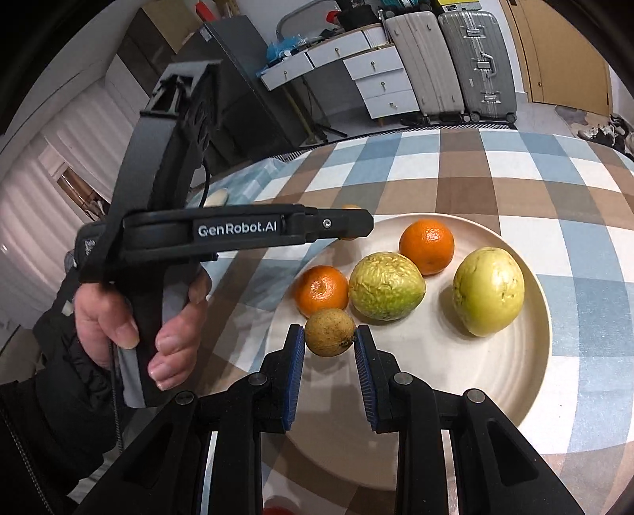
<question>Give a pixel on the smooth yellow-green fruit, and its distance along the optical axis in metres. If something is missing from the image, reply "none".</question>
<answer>(488, 290), 0.107 m</answer>
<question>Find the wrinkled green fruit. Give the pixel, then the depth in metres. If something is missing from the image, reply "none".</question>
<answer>(386, 285), 0.141 m</answer>
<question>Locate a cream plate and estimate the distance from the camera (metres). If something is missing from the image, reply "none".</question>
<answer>(495, 376), 0.113 m</answer>
